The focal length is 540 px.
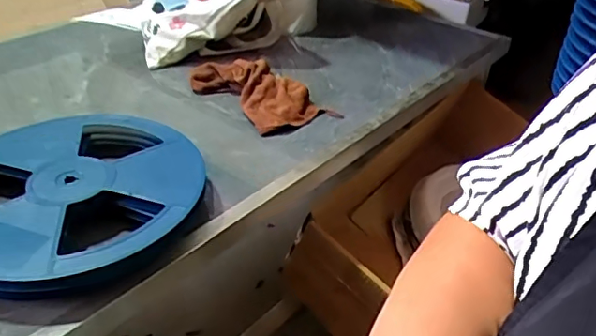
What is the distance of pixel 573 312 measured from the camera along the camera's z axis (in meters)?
0.216

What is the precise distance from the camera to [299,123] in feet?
2.837

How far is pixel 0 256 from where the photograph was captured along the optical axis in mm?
559

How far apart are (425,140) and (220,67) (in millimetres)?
537

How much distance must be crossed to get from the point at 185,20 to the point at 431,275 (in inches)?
33.06

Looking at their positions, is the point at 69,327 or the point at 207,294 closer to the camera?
the point at 69,327

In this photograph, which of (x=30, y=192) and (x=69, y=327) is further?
(x=30, y=192)

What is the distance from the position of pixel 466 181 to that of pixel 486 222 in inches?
1.59

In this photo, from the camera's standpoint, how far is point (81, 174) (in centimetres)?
66.5

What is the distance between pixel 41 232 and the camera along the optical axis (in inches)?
23.22

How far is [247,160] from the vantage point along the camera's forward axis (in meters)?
0.805

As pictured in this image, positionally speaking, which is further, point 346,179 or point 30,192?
point 346,179

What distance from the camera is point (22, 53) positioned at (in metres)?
1.044

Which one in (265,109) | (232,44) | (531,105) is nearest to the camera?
(265,109)

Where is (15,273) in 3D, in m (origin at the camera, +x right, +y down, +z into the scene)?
(-0.282, 0.105, 0.537)

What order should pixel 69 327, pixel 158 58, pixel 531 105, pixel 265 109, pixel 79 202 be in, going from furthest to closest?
pixel 531 105
pixel 158 58
pixel 265 109
pixel 79 202
pixel 69 327

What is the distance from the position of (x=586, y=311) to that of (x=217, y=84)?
31.39 inches

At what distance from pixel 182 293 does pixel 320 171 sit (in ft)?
1.442

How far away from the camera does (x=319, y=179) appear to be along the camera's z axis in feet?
2.610

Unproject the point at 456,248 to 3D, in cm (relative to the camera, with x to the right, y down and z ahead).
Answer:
(9.5, 4.8, 32.0)

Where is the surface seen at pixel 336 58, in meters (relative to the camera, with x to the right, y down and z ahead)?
(0.077, -0.215, 1.061)

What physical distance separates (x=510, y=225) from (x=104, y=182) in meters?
0.485

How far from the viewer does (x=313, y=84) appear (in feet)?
3.077
